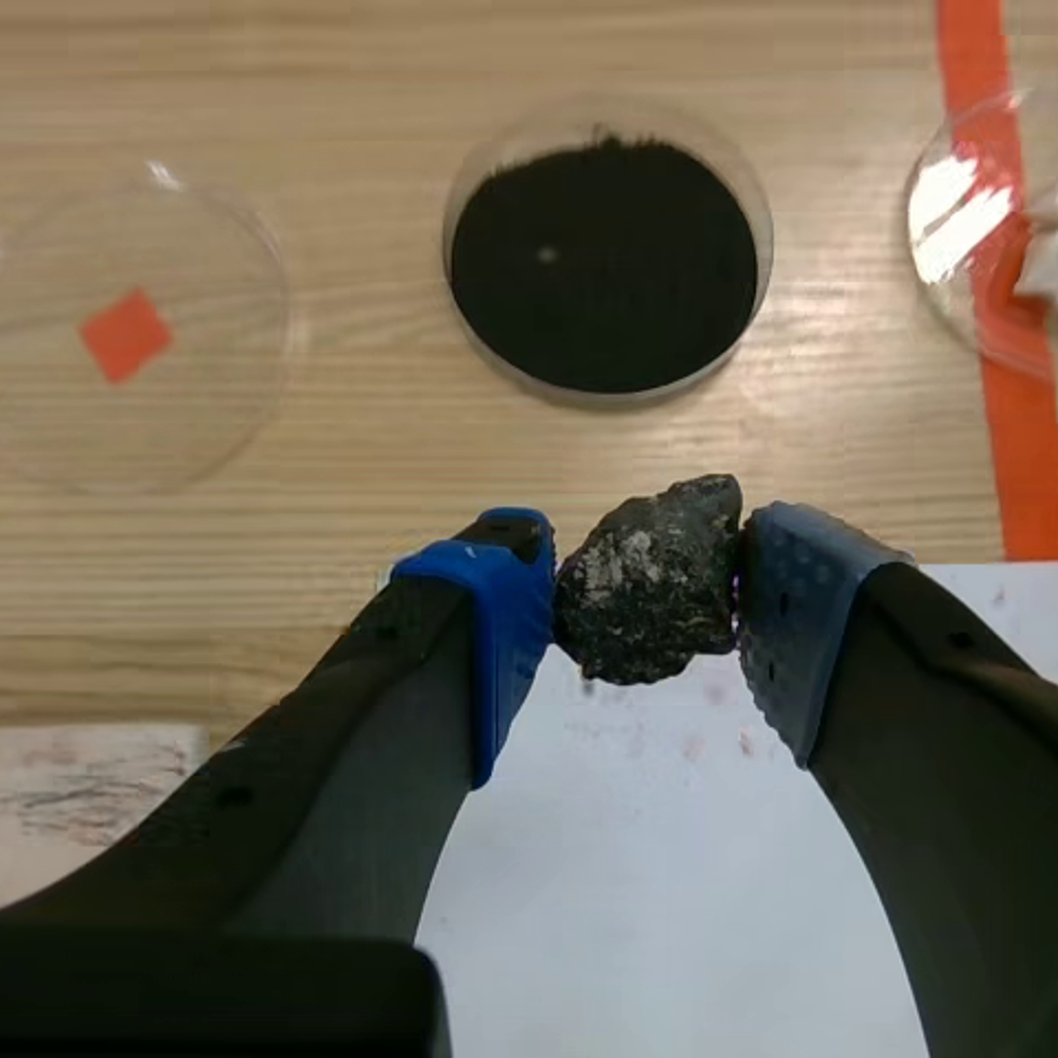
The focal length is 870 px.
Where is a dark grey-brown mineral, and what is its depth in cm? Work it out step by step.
Location: (642, 600)
Edge pixels: (648, 499), (648, 682)
Size in pixels = 682 − 499 = 183 px
Physical size ≈ 2.8 cm
Distance = focal length × physical size ÷ size in pixels = 870 × 2.8 ÷ 183 = 13.3 cm
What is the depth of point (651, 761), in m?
0.216
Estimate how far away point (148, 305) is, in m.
0.236
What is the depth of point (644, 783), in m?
0.215
